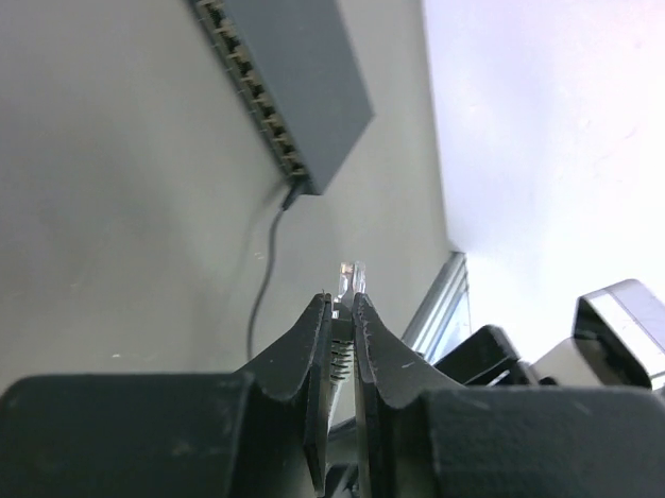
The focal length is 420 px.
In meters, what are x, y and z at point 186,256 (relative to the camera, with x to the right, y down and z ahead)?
(-0.084, 0.004, 0.241)

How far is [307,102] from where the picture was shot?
0.28m

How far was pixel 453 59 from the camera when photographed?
0.52 metres

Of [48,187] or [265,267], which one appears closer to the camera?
[48,187]

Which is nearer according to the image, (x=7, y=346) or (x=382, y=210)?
(x=7, y=346)

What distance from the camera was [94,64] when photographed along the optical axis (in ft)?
0.61

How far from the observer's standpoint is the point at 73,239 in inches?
7.41

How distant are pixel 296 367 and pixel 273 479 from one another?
28mm

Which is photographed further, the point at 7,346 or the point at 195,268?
the point at 195,268

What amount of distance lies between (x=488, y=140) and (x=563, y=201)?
0.437 ft

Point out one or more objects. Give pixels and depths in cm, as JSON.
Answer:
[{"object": "table", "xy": [100, 207], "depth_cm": 19.6}, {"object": "thin black lead", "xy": [272, 247], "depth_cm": 30.1}, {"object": "switch", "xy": [280, 80], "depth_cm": 25.3}, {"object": "plug", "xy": [354, 279], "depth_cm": 15.6}]

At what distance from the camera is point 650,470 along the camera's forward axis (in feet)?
0.09

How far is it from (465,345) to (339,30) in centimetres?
23.2

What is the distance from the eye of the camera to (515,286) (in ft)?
2.26

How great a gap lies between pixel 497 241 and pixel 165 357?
55.5 cm

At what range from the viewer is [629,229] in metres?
0.54

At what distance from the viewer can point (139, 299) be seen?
0.720ft

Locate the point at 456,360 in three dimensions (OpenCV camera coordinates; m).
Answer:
(0.063, 0.057, 0.210)
